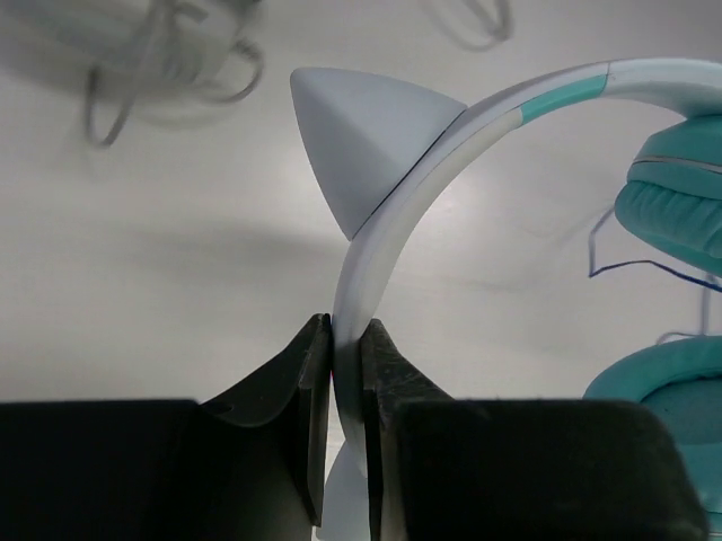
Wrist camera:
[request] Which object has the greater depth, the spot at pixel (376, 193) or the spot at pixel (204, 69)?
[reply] spot at pixel (204, 69)
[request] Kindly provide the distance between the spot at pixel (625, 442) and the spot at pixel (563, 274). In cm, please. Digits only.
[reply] 42.3
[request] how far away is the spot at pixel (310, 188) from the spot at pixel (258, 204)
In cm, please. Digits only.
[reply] 4.1
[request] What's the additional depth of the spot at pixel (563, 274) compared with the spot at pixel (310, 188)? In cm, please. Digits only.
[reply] 8.6
